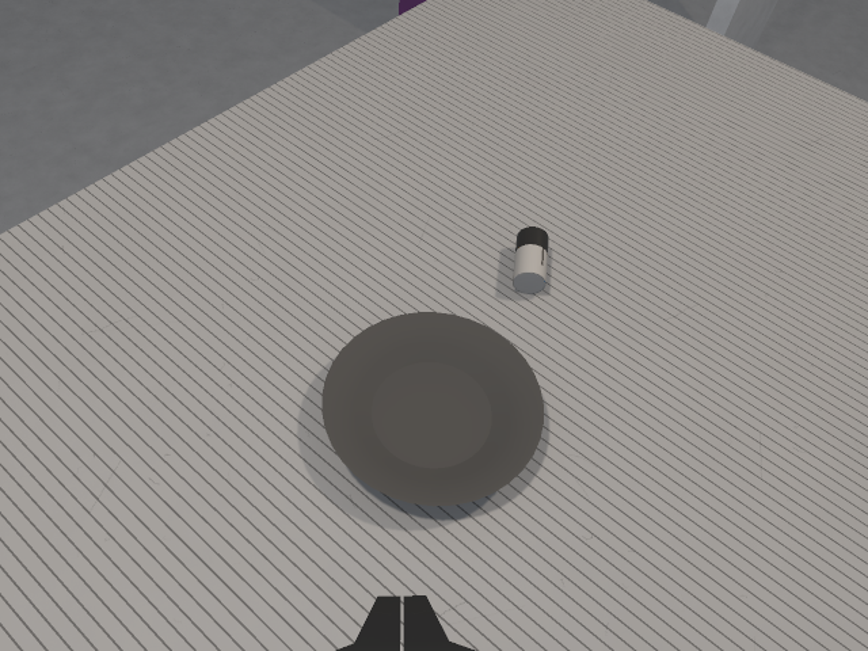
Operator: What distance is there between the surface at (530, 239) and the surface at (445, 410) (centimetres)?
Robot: About 16.2 cm.
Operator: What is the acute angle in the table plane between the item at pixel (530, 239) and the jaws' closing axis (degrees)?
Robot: About 80°.
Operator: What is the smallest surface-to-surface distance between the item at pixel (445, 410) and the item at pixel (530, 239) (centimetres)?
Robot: About 5.7 cm.
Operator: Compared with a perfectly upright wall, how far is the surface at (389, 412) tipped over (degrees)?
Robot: About 90°.
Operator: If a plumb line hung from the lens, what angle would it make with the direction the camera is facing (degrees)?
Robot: About 37°.
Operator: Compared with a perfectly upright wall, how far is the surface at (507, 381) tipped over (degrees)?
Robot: About 60°.
